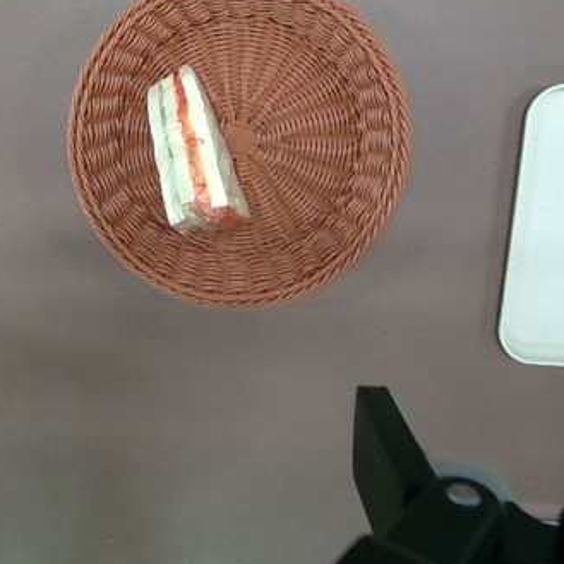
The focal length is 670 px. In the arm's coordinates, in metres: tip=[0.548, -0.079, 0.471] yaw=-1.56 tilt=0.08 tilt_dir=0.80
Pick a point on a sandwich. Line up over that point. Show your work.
Sandwich: pixel (196, 155)
Where the gripper would land: (220, 202)
Error right in the image ≈ -0.020 m
Error up in the image ≈ 0.034 m
Image right, in the arm's axes = (cos(yaw), sin(yaw)) = (cos(-1.56), sin(-1.56)) = (0.011, -1.000)
Image up, in the arm's axes = (-sin(yaw), cos(yaw)) = (1.000, 0.011)
Move = error right × image right + error up × image up = -0.020 × (0.011, -1.000) + 0.034 × (1.000, 0.011) = (0.034, 0.020) m
Goal = tip + move = (0.548, -0.079) + (0.034, 0.020) = (0.582, -0.059) m
Distance to move = √(0.034² + 0.020²) = 0.039 m
Lined up already (within 0.02 m)? 0.039 ≥ 0.02, so no
